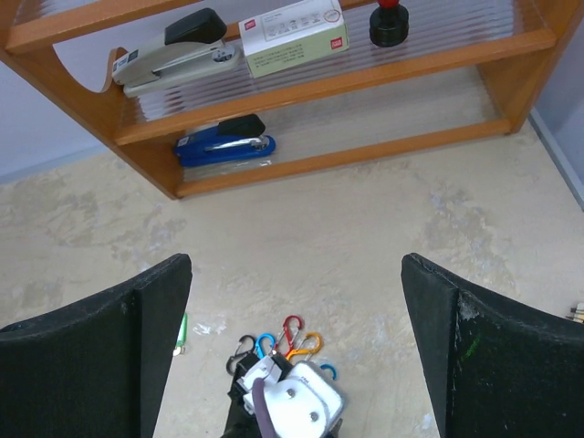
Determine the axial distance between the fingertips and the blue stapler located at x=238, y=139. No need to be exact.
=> 33 centimetres
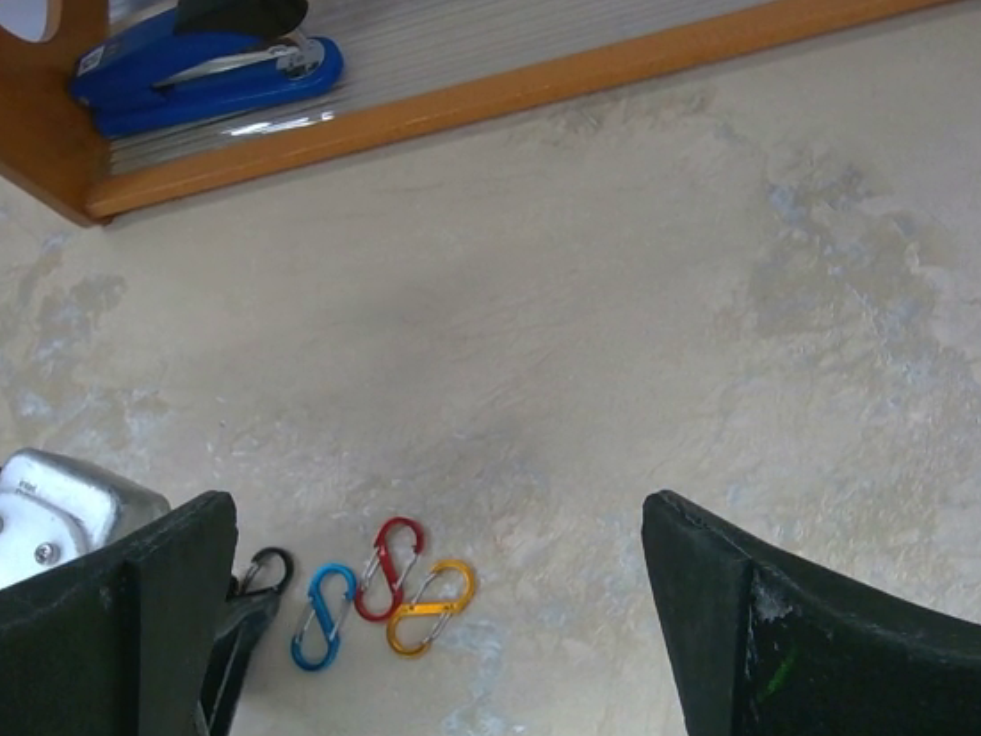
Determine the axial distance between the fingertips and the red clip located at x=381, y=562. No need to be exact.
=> 8 centimetres
